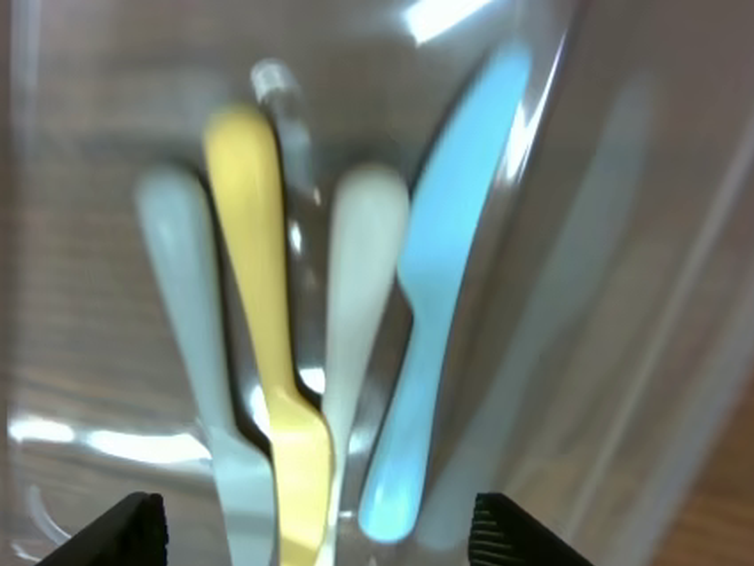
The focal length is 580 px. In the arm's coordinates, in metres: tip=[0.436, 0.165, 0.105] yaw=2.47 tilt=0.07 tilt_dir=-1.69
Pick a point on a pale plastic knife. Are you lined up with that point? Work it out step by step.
Pale plastic knife: pixel (463, 160)
Going straight down, the gripper lands at: (320, 307)
Error right in the picture ≈ 0.042 m
Error up in the picture ≈ 0.048 m
Picture right, in the arm's axes = (cos(yaw), sin(yaw)) = (cos(2.47), sin(2.47)) = (-0.783, 0.622)
Picture up, in the arm's axes = (-sin(yaw), cos(yaw)) = (-0.622, -0.783)
Move = error right × picture right + error up × picture up = 0.042 × (-0.783, 0.622) + 0.048 × (-0.622, -0.783) = (-0.063, -0.011) m
New position = tip + move = (0.436, 0.165) + (-0.063, -0.011) = (0.373, 0.154) m
Length of the move = √((-0.063)² + (-0.011)²) = 0.064 m
Lined up (within 0.02 m)? 0.064 ≥ 0.02, so no
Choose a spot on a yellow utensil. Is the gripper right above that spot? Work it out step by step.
Yellow utensil: pixel (243, 165)
Going straight down, the gripper lands at: (320, 307)
Error right in the picture ≈ -0.022 m
Error up in the picture ≈ 0.047 m
Picture right, in the arm's axes = (cos(yaw), sin(yaw)) = (cos(2.47), sin(2.47)) = (-0.783, 0.622)
Picture up, in the arm's axes = (-sin(yaw), cos(yaw)) = (-0.622, -0.783)
Move = error right × picture right + error up × picture up = -0.022 × (-0.783, 0.622) + 0.047 × (-0.622, -0.783) = (-0.012, -0.050) m
New position = tip + move = (0.436, 0.165) + (-0.012, -0.050) = (0.424, 0.115) m
Length of the move = √((-0.012)² + (-0.050)²) = 0.051 m
Lined up (within 0.02 m)? 0.051 ≥ 0.02, so no
